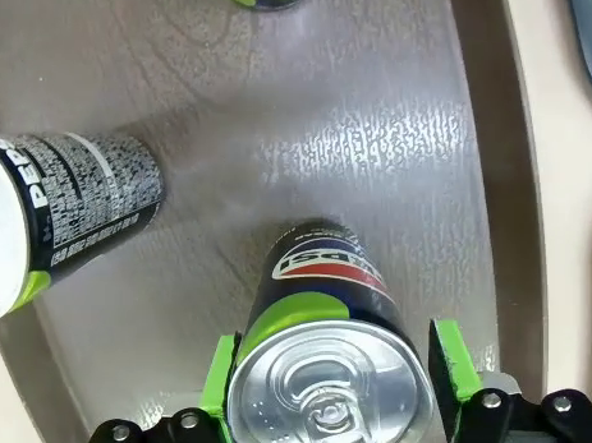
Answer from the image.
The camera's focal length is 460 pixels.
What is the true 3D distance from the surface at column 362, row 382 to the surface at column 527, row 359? Approx. 160 mm.
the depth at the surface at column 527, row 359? Approx. 220 mm.
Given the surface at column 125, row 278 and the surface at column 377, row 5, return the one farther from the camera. The surface at column 125, row 278.
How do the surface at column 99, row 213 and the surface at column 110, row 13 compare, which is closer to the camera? The surface at column 99, row 213.
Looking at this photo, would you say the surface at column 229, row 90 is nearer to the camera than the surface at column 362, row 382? No.
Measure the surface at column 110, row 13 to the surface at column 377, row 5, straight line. Approx. 131 mm.
